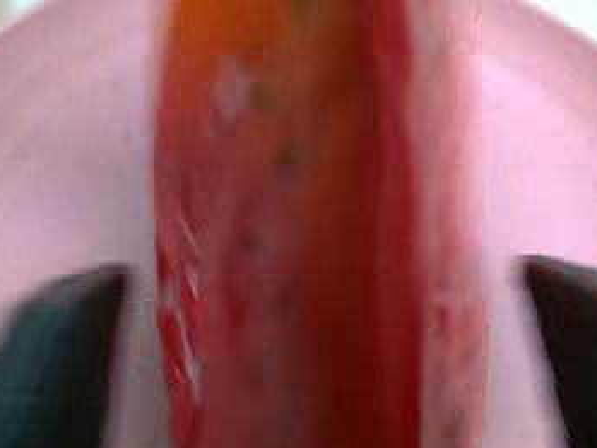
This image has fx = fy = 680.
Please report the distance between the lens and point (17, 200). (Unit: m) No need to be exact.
About 0.16 m
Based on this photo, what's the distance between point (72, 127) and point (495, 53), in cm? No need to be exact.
About 13 cm
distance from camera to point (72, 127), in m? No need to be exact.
About 0.18 m
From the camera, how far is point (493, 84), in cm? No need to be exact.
About 21 cm
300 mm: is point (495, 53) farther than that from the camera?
No
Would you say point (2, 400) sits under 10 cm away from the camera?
Yes
